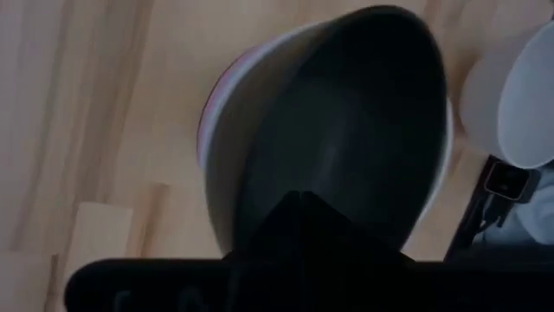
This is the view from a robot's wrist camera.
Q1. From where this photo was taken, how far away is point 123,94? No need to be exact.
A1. Approximately 0.22 m.

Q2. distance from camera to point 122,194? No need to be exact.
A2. Approximately 0.24 m.

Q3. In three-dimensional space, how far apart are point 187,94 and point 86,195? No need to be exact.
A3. Approximately 0.12 m.

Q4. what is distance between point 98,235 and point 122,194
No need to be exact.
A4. Approximately 0.04 m.

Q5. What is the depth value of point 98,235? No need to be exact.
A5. Approximately 0.24 m.

